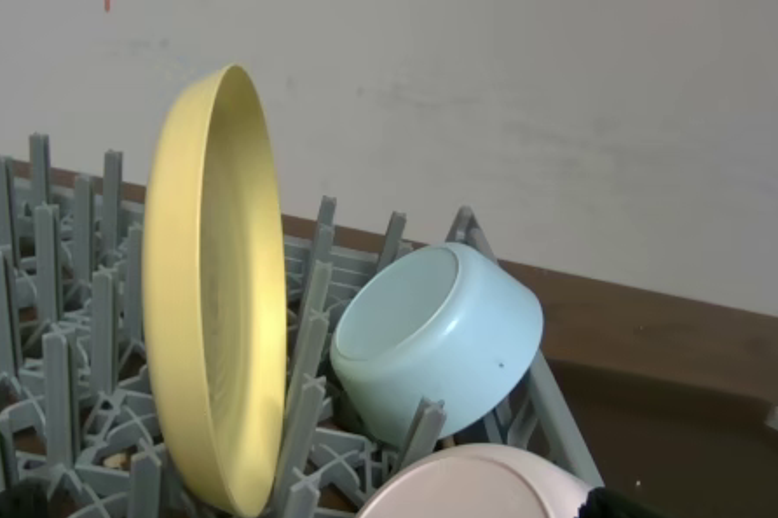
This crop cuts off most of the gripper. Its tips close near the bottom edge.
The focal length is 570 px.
left or right of the jaws: the yellow plate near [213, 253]
Tell me briefly.
Answer: Left, no doubt.
Would the gripper still be short of the yellow plate after advancing 100 mm in the direction it points? Reply YES or NO.
Answer: YES
